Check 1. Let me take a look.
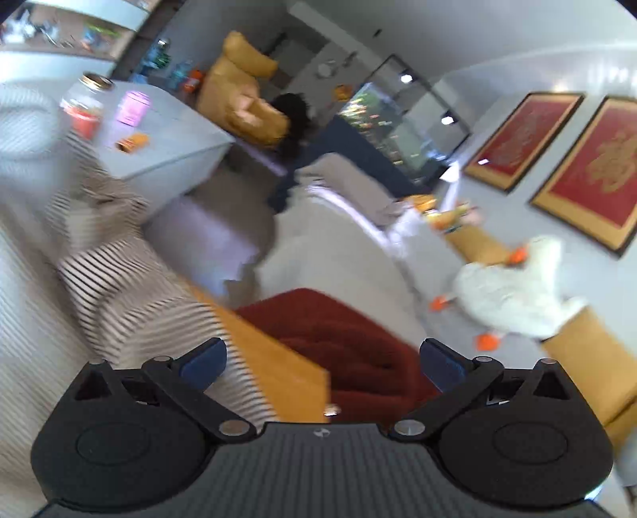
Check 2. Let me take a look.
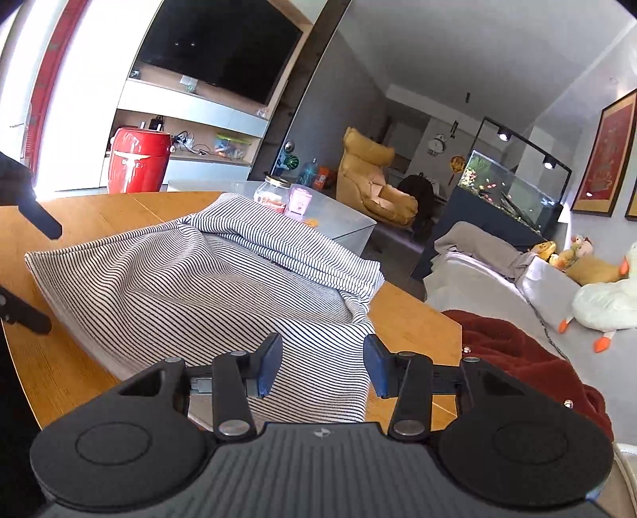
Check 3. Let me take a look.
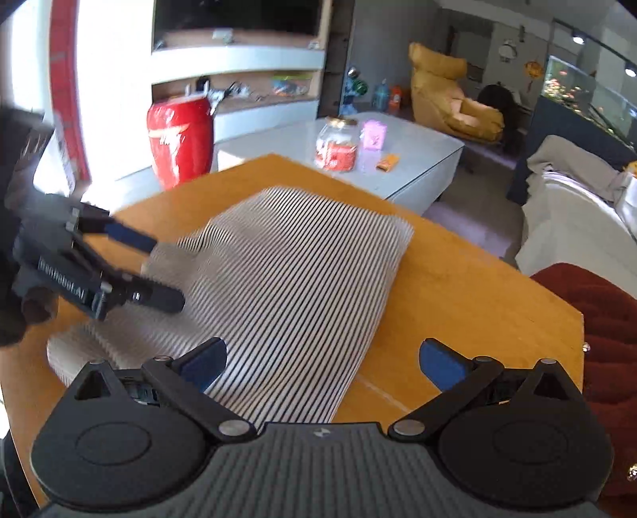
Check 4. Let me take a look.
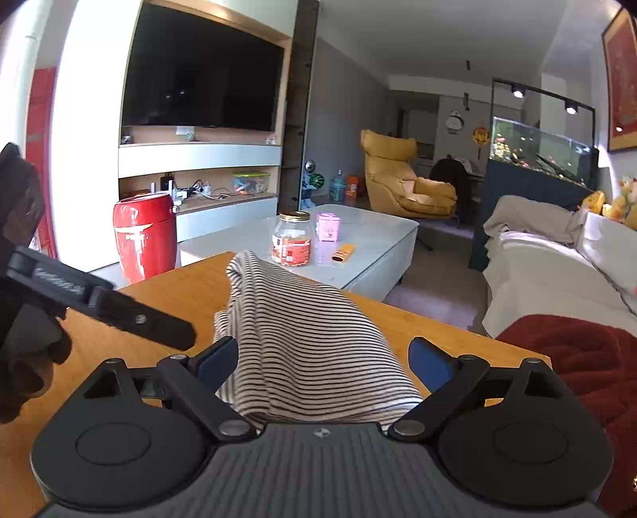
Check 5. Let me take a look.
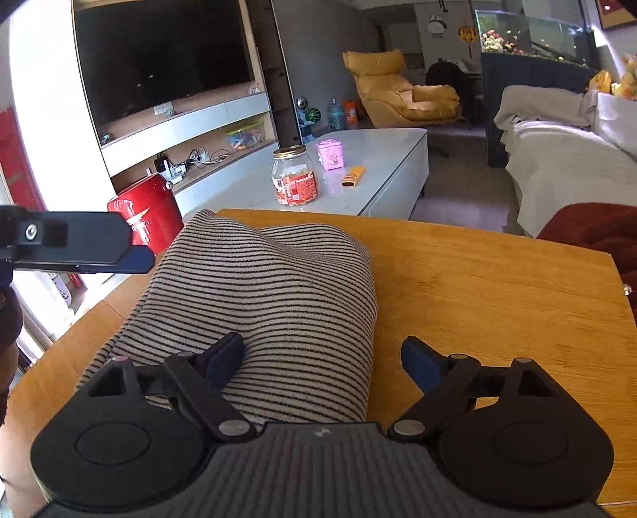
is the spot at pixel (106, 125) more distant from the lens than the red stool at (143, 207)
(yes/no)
yes
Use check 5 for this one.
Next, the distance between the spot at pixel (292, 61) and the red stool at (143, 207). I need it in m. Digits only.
2.86
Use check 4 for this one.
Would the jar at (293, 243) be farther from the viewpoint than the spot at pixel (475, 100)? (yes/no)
no
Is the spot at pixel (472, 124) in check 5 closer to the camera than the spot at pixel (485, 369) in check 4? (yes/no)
no
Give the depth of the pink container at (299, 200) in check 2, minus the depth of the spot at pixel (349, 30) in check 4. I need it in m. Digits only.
-1.89
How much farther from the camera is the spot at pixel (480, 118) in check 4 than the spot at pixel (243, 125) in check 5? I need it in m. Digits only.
2.06
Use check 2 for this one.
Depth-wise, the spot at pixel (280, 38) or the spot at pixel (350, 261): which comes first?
spot at pixel (350, 261)
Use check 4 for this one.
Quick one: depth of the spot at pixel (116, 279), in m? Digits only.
1.42
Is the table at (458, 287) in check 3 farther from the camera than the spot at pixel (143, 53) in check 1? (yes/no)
no
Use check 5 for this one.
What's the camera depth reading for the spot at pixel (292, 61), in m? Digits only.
2.71
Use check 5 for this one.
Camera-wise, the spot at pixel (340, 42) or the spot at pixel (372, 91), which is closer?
spot at pixel (372, 91)
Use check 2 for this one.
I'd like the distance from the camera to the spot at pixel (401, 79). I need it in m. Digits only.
4.48
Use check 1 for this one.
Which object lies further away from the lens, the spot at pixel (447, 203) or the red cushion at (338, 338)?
spot at pixel (447, 203)
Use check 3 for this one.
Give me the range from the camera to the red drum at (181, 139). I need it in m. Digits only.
0.83
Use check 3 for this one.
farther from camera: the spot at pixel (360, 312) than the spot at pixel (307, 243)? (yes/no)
no
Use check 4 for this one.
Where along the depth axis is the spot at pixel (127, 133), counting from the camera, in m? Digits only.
1.51
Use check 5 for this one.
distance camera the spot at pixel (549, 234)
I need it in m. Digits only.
0.46
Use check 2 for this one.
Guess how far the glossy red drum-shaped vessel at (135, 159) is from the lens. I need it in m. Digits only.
0.85
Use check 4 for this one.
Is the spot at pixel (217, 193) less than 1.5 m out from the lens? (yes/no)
no
